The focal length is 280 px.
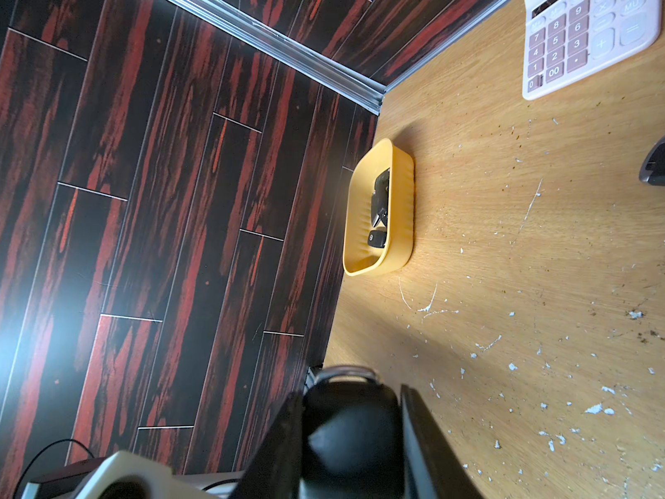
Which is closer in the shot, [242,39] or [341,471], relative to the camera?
[341,471]

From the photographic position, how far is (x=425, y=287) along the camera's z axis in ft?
1.449

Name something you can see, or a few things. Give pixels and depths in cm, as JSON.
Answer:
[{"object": "yellow storage box", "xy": [401, 207], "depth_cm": 48.3}, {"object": "black car key", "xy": [350, 431], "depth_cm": 8.1}]

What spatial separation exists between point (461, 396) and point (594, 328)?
0.546 feet

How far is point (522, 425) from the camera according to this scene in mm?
277

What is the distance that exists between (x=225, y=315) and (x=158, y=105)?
1.507 ft

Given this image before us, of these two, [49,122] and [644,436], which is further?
[49,122]

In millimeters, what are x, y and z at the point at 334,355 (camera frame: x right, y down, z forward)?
(8, 237, 672)

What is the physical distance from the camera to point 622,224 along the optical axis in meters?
0.234

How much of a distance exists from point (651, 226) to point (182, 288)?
754 millimetres

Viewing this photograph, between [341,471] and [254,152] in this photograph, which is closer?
[341,471]

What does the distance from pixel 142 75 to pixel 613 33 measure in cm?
76.1

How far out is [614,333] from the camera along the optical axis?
0.226 m

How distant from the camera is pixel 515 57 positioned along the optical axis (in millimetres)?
372

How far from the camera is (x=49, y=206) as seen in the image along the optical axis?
0.558 meters

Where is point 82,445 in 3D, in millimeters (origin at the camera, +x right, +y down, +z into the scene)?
(-513, 374, 597)

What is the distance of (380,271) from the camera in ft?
1.648

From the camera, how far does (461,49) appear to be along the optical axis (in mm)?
480
